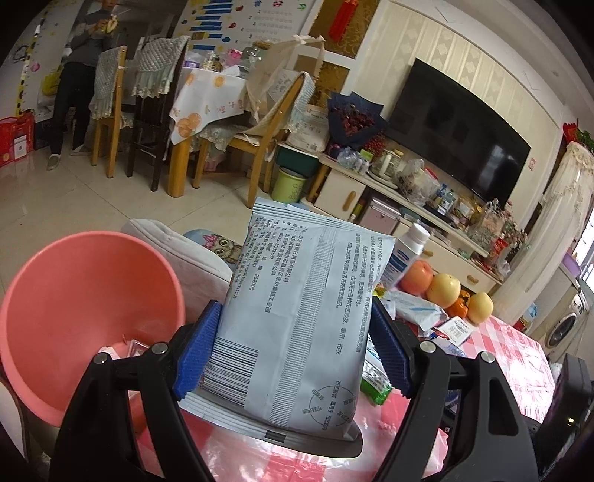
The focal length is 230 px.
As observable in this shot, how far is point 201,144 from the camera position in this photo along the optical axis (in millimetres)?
1258

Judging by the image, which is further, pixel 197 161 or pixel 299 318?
pixel 197 161

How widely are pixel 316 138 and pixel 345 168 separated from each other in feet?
1.053

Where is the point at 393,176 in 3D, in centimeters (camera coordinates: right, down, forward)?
(67.6, -44.5, 139.1)

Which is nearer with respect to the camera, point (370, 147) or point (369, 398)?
point (369, 398)

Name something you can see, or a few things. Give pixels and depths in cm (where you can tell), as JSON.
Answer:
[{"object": "pale blue-grey printed packet", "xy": [301, 312], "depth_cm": 10.2}, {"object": "pink bin", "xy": [74, 308]}]

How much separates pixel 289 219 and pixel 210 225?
112.1 centimetres

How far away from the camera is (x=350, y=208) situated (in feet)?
4.733

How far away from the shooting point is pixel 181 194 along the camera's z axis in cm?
126.4

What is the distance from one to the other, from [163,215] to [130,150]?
0.635 metres

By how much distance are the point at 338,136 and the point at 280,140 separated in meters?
0.415

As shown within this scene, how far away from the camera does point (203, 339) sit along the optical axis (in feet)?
0.275

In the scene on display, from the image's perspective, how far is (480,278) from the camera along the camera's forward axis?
132.2 centimetres

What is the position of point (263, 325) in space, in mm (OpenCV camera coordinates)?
(-14, 39, 100)

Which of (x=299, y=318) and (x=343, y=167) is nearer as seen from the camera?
(x=299, y=318)

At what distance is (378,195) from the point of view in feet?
4.573

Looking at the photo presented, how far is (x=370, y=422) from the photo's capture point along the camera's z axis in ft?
0.603

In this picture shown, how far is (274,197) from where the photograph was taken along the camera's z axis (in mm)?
1657
